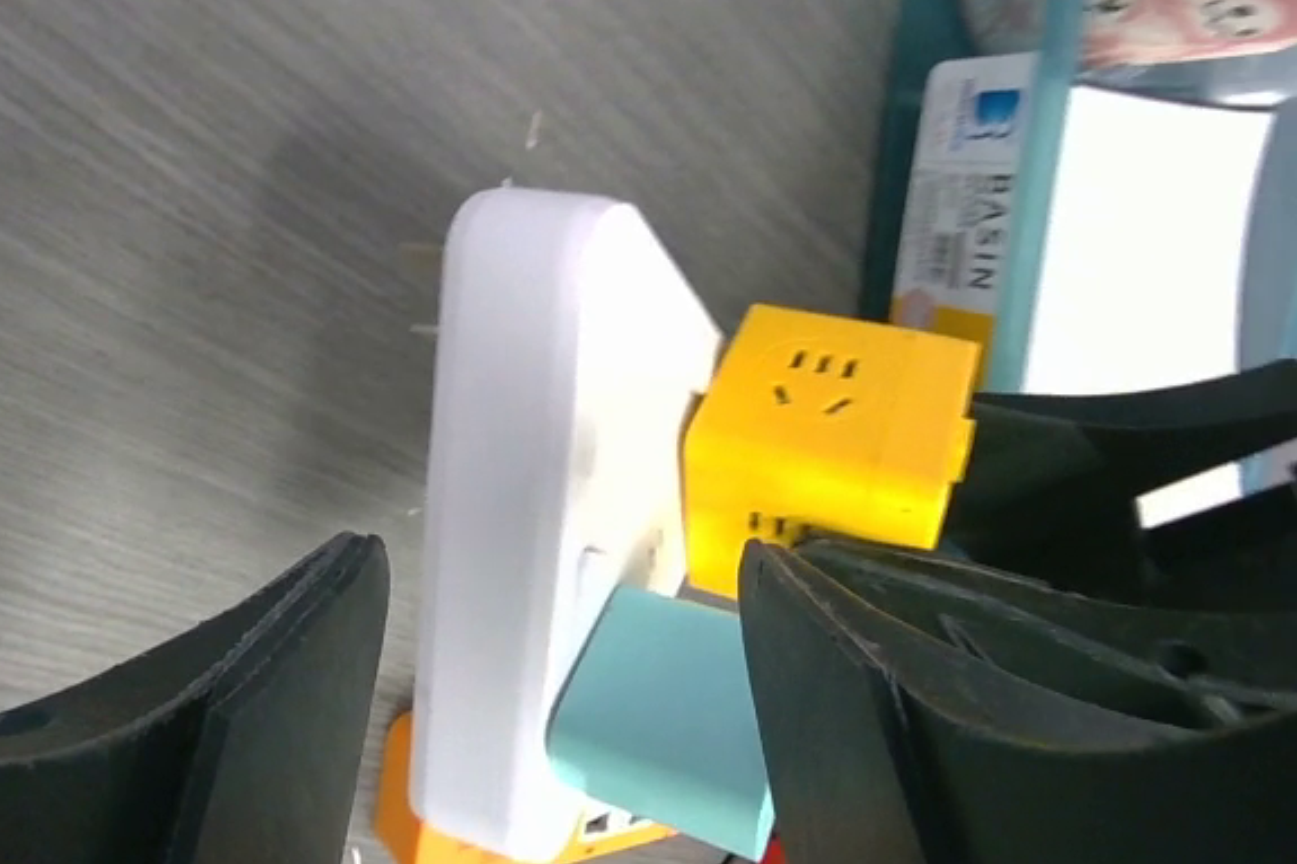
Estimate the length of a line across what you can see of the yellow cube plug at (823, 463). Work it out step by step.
Real size ≈ 5.8 cm
Edges: (684, 440), (951, 484)
Apparent size = √((951 − 684)² + (484 − 440)²) = 271 px
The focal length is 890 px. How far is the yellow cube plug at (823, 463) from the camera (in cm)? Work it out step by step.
Depth = focal length × real size / apparent size = 890 × 5.8 / 271 = 19.0 cm
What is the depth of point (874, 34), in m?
0.332
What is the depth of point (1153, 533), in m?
0.243
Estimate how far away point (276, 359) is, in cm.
23.5
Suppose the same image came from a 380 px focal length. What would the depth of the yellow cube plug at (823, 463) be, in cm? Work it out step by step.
Depth = focal length × real size / apparent size = 380 × 5.8 / 271 = 8.1 cm
